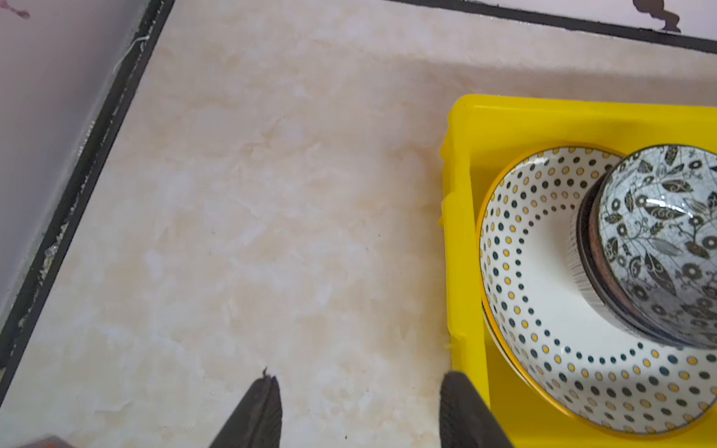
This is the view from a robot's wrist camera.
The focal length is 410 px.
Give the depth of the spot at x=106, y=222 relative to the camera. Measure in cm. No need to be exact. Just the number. 37
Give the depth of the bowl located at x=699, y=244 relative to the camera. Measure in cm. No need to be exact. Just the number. 29
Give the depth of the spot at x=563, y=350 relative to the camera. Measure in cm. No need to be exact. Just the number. 32
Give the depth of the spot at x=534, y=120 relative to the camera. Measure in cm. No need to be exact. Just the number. 31
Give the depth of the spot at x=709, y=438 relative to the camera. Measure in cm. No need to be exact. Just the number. 34
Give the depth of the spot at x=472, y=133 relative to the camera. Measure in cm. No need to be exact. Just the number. 33
